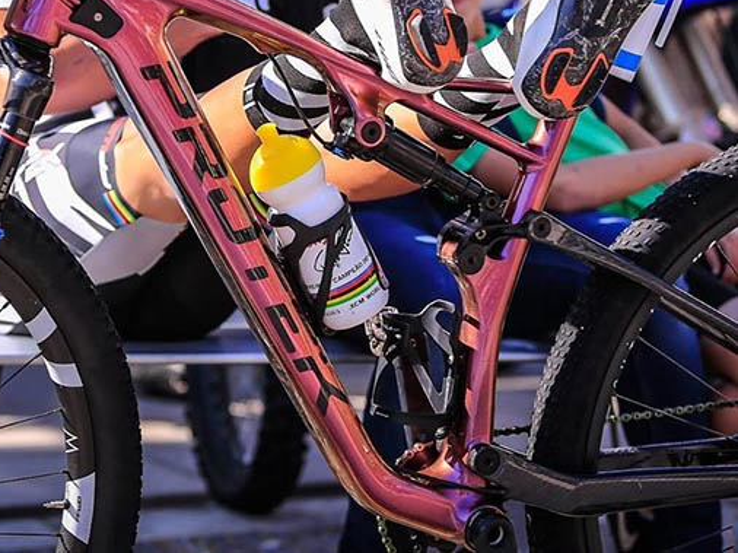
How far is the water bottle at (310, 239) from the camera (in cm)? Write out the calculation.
Edge pixels: (259, 127), (362, 325)
True size ~ 30.2 cm
Apparent size = sqrt((362 - 259)**2 + (325 - 127)**2) = 223 px
Focal length ~ 2900 px
Depth = focal length * true size / apparent size = 2900 * 30.2 / 223 = 392.7 cm
